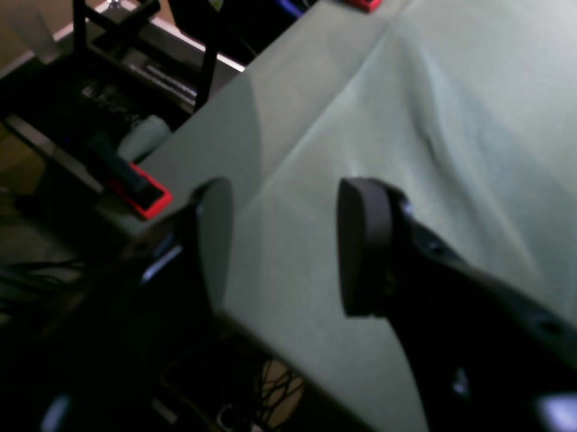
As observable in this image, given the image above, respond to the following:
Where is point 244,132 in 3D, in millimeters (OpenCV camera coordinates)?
(-41, -79, 311)

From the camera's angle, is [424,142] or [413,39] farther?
[413,39]

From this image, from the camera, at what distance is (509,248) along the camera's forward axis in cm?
25.4

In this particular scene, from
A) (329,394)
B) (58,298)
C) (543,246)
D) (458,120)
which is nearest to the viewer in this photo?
(58,298)

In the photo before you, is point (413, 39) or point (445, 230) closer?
point (445, 230)

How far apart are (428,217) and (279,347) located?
0.157 metres

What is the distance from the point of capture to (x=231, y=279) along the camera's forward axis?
0.247 m

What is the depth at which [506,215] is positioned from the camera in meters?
0.268

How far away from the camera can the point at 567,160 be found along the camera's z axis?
29.2 centimetres

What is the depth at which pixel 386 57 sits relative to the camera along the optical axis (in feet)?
1.164

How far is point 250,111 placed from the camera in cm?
32.2

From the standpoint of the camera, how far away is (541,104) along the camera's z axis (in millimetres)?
323

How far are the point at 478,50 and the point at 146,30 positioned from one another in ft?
3.456

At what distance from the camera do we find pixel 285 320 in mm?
233

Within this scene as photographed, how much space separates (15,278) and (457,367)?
66.8cm

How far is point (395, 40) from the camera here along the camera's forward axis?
36.6cm

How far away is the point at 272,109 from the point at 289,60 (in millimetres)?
71

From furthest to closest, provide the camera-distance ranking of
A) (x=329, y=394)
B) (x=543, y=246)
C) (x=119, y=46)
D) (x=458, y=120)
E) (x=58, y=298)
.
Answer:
1. (x=119, y=46)
2. (x=458, y=120)
3. (x=543, y=246)
4. (x=329, y=394)
5. (x=58, y=298)

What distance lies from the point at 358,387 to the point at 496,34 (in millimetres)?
405

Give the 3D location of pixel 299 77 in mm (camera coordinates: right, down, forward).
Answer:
(12, -145, 342)

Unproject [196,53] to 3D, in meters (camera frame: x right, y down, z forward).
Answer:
(-0.282, -0.498, 1.000)

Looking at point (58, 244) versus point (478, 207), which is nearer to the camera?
point (478, 207)

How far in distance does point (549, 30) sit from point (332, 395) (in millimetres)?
461
